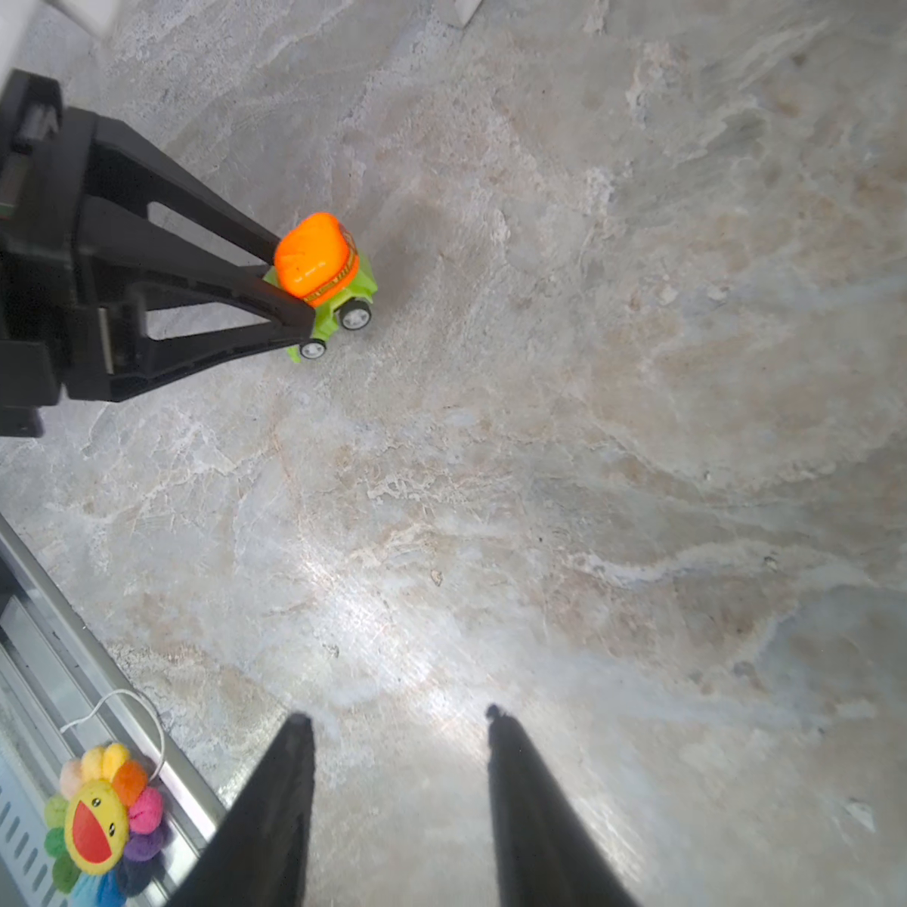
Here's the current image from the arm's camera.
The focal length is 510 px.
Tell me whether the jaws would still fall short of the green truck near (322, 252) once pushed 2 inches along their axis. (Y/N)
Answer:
Y
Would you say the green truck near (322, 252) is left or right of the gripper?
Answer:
left
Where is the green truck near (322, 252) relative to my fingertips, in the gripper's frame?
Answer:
1.0 inches to the left, 2.6 inches up, 5.1 inches forward
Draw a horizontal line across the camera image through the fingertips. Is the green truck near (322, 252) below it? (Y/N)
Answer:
N
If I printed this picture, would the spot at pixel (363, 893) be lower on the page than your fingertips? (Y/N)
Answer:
Y
